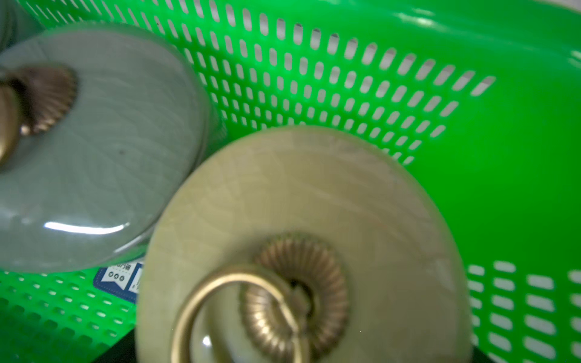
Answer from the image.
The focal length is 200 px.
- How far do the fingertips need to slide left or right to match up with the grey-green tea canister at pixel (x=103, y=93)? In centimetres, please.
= 5.3 left
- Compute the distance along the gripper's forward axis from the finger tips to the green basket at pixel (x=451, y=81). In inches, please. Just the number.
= 0.9
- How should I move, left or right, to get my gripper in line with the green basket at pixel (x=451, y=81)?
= right
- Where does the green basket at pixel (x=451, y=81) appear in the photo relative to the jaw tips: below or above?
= above
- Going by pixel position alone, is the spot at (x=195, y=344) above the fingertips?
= no
